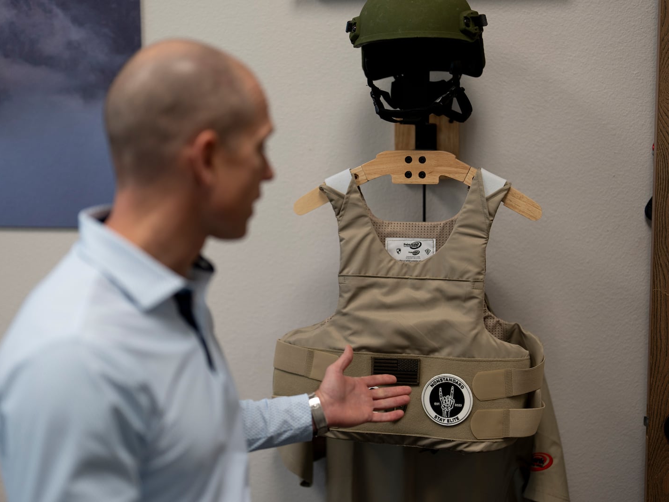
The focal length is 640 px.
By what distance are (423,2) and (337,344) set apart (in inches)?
28.2

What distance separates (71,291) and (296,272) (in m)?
1.02

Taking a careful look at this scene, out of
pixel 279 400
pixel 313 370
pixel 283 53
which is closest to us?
pixel 279 400

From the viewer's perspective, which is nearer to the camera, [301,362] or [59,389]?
[59,389]

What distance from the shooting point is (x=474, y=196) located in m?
1.34

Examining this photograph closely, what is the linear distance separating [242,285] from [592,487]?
3.38 feet

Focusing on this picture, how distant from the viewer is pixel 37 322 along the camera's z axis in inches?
24.9

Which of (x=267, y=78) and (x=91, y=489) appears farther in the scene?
(x=267, y=78)

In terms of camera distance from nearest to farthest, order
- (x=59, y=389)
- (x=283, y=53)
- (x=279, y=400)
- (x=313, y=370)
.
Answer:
(x=59, y=389) → (x=279, y=400) → (x=313, y=370) → (x=283, y=53)

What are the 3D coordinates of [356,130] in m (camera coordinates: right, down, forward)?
(0.06, -0.30, 1.61)

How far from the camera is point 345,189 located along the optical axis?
140 centimetres

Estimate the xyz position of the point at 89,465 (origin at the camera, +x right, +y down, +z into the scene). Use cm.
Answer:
(-23, 20, 60)

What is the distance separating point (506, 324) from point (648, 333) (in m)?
0.42

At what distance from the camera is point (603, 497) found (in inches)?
63.5

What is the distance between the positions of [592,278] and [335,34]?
88 centimetres

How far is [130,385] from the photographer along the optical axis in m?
0.64

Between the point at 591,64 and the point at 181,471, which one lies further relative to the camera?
the point at 591,64

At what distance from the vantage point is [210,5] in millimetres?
1646

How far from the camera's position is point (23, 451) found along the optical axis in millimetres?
599

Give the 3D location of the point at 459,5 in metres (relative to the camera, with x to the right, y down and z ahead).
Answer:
(0.25, -0.49, 1.29)

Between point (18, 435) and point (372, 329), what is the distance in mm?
828

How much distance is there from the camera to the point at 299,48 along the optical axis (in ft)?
5.30

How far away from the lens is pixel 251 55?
1.64 metres
